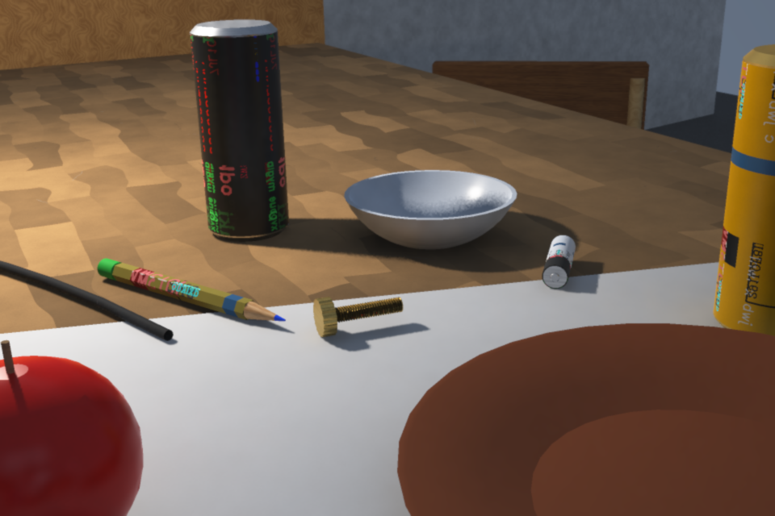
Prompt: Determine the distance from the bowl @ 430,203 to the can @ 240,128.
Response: Around 14.2 centimetres, point to point.

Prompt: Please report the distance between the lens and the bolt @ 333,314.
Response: 43.9 centimetres.

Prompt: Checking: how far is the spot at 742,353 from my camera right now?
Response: About 38.7 centimetres from the camera.

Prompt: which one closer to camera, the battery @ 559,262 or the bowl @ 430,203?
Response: I'd say the battery.

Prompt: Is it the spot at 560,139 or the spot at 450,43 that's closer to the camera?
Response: The spot at 560,139 is nearer the lens.

